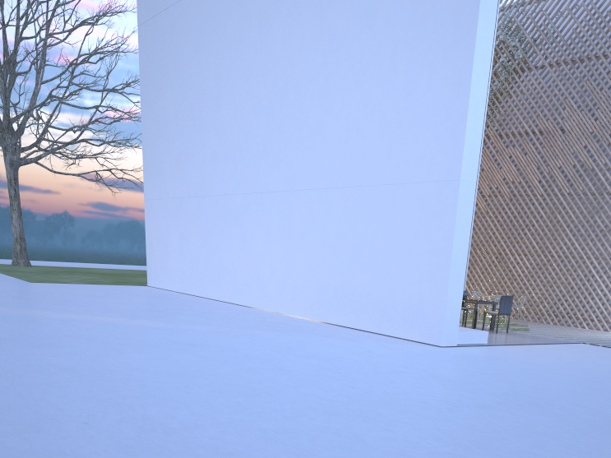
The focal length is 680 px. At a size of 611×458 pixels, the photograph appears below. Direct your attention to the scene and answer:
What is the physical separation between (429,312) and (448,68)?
195 cm

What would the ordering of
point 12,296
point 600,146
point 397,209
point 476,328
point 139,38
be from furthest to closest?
1. point 139,38
2. point 600,146
3. point 12,296
4. point 476,328
5. point 397,209

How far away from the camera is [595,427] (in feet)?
10.7

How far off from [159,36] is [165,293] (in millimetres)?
3646

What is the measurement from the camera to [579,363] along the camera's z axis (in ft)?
18.7

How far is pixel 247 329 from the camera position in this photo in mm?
6805

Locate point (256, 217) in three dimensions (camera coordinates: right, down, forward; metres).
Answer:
(-0.62, -0.12, 9.35)

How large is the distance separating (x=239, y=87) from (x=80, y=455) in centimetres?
779

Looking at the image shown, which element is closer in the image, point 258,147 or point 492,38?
point 492,38

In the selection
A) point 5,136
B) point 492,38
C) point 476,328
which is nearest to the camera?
point 492,38

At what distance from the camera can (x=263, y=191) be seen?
9.20m

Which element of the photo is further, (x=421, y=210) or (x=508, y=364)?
(x=421, y=210)

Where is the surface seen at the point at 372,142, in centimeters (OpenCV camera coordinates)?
(65, -77, 738)

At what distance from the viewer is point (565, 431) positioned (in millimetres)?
3141

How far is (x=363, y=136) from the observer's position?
752cm

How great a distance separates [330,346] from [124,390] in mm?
2563

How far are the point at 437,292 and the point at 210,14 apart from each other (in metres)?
5.69

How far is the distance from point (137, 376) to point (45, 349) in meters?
1.17

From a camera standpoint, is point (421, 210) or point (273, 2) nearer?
point (421, 210)

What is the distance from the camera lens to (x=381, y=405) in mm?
3521

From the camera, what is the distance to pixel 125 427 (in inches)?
111

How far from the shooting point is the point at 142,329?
6.31m

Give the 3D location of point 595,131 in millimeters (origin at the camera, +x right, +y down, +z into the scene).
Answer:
(3712, -1181, 9649)
